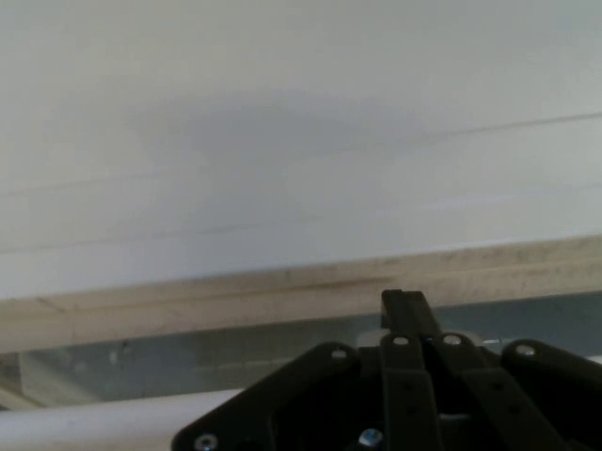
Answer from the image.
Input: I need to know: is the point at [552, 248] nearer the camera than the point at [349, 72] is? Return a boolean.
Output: true
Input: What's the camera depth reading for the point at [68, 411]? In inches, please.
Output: 8.8 inches
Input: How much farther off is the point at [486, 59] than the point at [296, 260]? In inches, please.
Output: 1.8 inches
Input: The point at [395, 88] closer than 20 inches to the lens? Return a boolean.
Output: true
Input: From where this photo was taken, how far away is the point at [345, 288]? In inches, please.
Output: 9.3 inches
